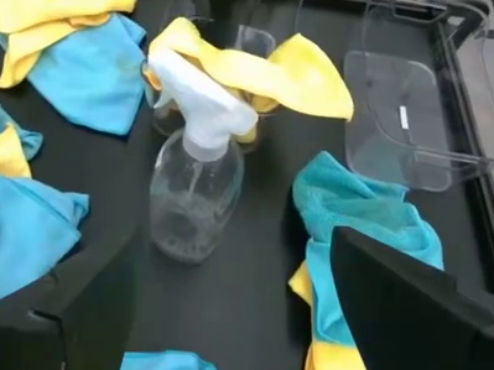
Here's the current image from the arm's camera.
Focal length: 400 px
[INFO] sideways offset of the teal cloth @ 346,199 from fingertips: 15 centimetres to the right
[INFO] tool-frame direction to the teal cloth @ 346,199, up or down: down
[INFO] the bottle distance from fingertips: 19 centimetres
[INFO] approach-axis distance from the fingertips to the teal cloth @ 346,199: 33 centimetres
